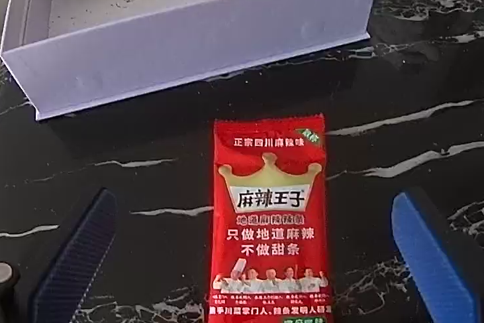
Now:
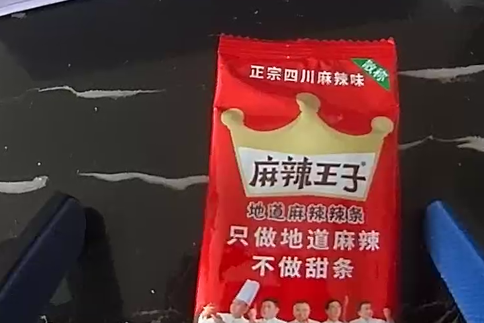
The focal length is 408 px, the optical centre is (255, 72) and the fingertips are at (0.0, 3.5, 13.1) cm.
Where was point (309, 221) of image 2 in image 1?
[272, 224]
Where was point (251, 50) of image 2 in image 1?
[234, 128]
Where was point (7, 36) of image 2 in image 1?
[60, 129]
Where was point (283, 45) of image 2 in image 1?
[254, 124]
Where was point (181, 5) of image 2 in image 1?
[181, 102]
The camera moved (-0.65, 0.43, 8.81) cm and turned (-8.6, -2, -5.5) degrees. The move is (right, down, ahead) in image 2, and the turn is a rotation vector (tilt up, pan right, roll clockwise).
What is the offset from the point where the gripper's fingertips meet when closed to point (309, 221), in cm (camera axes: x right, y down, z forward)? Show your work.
Same point in image 1: (272, 224)
Lens distortion: small
Corrected for the turn = (272, 224) rotated by (8.6, 2, 5.5) degrees = (274, 159)
Parallax in y = 159 - 221 = -62 px
Pixels from centre = 159 - 72 = 87 px
Depth = (focal length * move down - pixels from centre * move ahead) / parallax = (408 * 0.43 - 87 * 8.81) / (-62) = (175.44 - 766.47) / (-62) = -591.03 / (-62) = 9.5 cm
Right of the camera ≈ 1.3 cm
Down from the camera ≈ 3.7 cm
Offset = (right, down, depth) - fingertips = (1.3, 3.7, 9.5) - (0.0, 3.5, 13.1) = (1.3, 0.2, -3.6) cm
Between the fingers? maybe
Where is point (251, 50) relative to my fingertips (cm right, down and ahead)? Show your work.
Same point in image 1: (234, 128)
Lens distortion: too large to triangulate
Estimated depth ≈ 13.6 cm
Right of the camera = (x - centre x) * depth / focal length = (251 - 255) * 13.6 / 408 = -0.1 cm
Down from the camera = (y - centre y) * depth / focal length = (50 - 72) * 13.6 / 408 = -0.7 cm
Offset = (right, down, depth) - fingertips = (-0.1, -0.7, 13.6) - (0.0, 3.5, 13.1) = (-0.1, -4.2, 0.5) cm
Between the fingers? no
